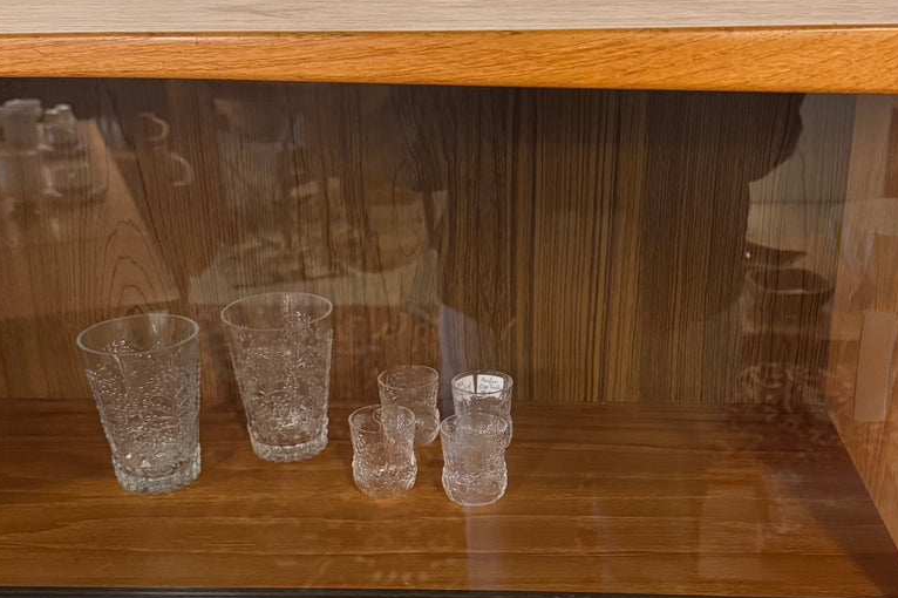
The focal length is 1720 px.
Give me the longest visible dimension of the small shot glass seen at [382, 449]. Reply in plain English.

60 millimetres end to end.

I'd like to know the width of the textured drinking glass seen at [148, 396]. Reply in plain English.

Probably around 68 millimetres.

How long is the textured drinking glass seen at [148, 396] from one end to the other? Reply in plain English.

119 millimetres, roughly.

